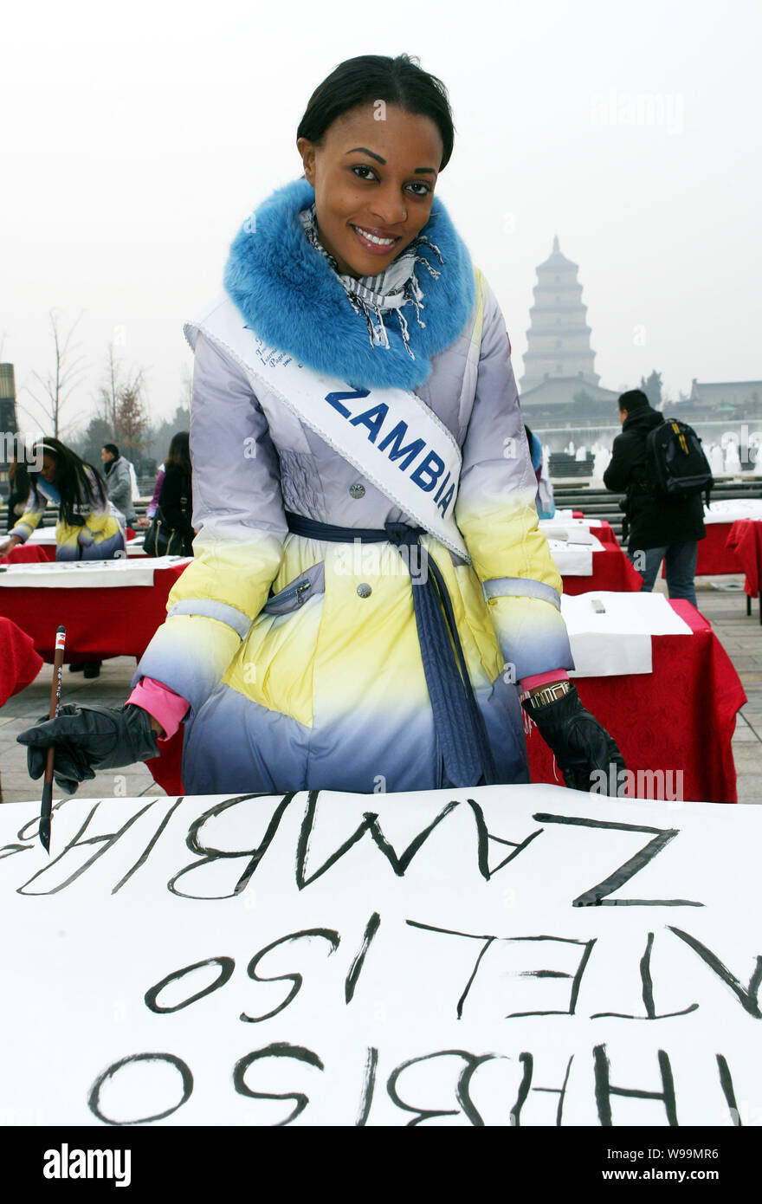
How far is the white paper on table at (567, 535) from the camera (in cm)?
644.5
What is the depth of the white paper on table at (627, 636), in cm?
263.5
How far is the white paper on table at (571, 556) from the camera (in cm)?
521.1
